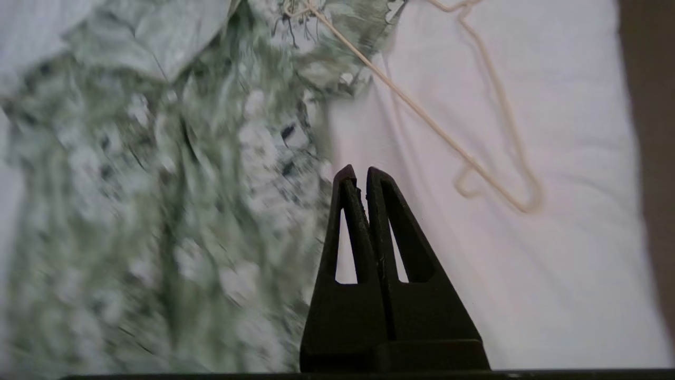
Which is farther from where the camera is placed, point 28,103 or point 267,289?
point 28,103

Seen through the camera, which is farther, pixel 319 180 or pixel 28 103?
pixel 28 103

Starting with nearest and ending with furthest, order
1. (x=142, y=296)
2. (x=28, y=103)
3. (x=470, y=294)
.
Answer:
(x=470, y=294)
(x=142, y=296)
(x=28, y=103)

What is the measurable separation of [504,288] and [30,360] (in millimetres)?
552

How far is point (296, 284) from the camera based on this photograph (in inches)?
12.69

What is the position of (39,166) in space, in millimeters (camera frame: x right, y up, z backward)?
(-434, 37, -491)

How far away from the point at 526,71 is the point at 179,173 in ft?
1.276

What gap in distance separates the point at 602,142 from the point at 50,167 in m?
0.673

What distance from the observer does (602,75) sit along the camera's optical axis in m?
0.311

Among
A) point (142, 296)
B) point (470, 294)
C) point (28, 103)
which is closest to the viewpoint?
point (470, 294)

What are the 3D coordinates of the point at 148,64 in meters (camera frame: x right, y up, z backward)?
(-0.267, 0.181, -0.477)

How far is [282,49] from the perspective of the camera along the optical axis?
41.7 cm

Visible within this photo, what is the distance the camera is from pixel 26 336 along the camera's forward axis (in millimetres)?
427

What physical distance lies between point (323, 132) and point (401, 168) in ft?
0.300

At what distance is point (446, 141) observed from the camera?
0.329 metres

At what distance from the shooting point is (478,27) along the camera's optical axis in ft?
1.170

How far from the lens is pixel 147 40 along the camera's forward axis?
0.490 metres

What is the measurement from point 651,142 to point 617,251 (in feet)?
0.335

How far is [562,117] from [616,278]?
0.144 meters

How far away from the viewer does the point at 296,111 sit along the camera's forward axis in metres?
0.390

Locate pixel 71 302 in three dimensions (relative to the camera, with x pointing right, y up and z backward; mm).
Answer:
(-327, -136, -415)

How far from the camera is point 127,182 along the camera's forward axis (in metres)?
0.443

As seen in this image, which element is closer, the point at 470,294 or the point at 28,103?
the point at 470,294
